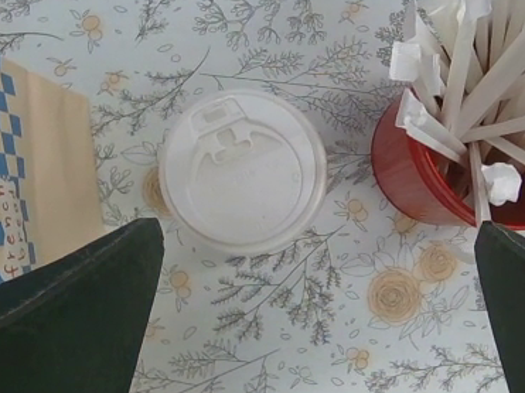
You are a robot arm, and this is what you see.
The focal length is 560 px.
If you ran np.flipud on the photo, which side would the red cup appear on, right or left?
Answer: right
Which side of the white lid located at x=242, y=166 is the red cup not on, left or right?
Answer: left
